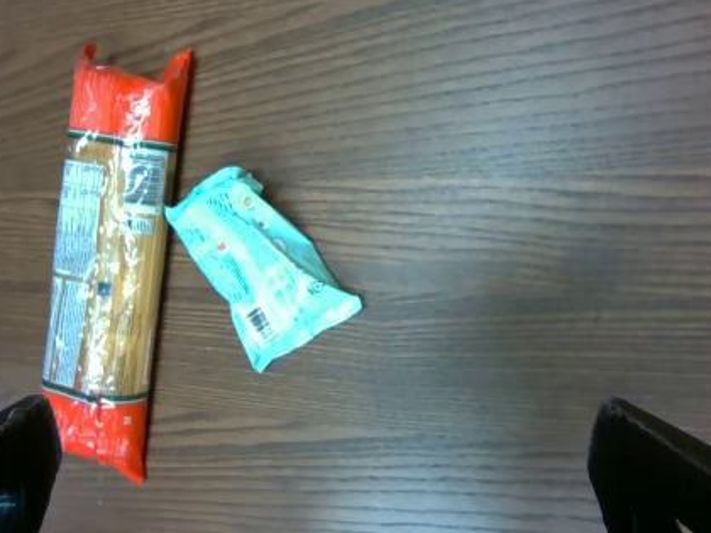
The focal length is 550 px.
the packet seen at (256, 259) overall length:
4.9 in.
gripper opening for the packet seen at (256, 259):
2.7 in.
